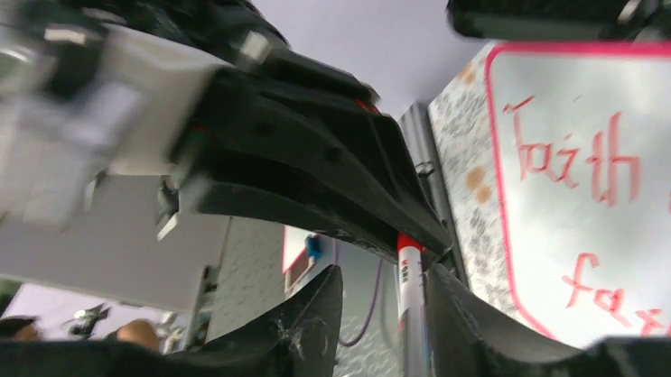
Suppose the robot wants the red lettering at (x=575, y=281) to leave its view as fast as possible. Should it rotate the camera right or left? left
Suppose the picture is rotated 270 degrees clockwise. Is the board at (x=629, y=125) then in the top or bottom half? top
